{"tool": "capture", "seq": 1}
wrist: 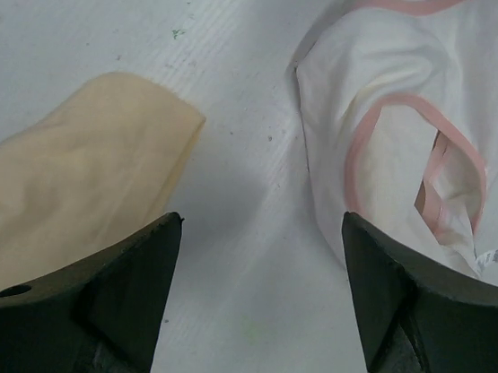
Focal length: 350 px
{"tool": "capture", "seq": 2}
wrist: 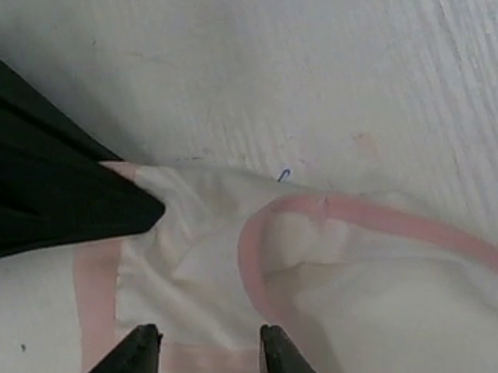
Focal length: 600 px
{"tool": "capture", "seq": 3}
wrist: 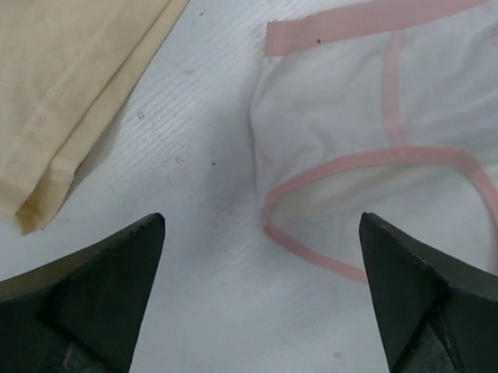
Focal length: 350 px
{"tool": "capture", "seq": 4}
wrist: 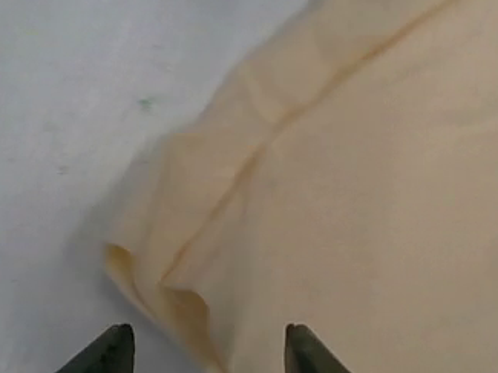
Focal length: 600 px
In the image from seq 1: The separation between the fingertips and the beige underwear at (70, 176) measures four inches.
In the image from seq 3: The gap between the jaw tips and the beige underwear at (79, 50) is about five inches.
